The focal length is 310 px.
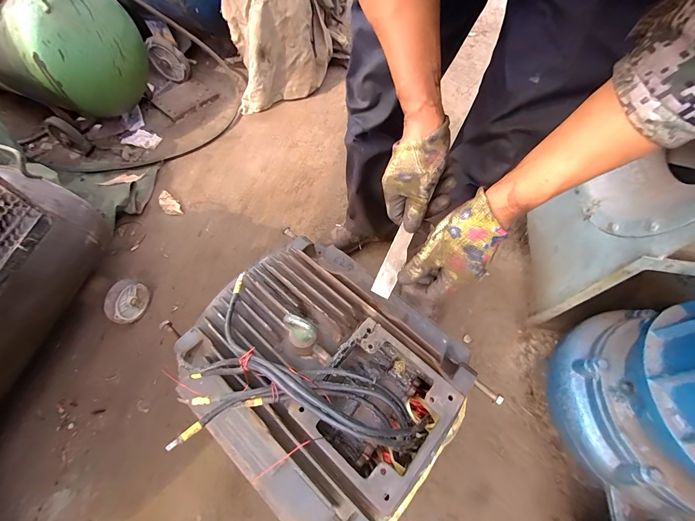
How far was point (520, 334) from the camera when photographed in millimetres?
838

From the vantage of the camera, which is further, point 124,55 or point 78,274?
point 124,55

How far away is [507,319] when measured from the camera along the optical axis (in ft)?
2.827

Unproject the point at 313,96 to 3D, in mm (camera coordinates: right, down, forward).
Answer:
(-141, -685, 1297)

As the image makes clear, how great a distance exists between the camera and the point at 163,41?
1.191m

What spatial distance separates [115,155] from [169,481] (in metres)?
1.092

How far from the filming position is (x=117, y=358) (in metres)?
0.801

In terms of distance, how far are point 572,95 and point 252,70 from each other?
3.533 feet

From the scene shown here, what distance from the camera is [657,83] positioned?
244mm

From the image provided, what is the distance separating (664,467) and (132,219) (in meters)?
1.368

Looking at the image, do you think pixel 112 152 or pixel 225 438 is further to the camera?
pixel 112 152

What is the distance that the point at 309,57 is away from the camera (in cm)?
117.6

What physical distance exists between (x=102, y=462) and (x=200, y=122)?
112.7 centimetres

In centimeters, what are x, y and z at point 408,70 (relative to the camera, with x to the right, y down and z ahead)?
(7.1, -22.1, 36.0)

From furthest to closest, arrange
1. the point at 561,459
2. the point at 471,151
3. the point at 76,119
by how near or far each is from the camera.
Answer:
1. the point at 76,119
2. the point at 561,459
3. the point at 471,151

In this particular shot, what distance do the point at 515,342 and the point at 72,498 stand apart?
1093 mm

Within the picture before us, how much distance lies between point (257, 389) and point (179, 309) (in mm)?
595

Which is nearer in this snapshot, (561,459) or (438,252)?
(438,252)

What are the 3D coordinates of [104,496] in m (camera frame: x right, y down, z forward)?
(-0.516, 0.502, 0.658)

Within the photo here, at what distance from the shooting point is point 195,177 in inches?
43.21

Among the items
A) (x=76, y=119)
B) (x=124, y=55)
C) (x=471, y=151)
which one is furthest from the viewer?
(x=76, y=119)

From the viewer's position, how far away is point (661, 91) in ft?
0.794

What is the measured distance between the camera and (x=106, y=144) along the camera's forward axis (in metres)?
1.153
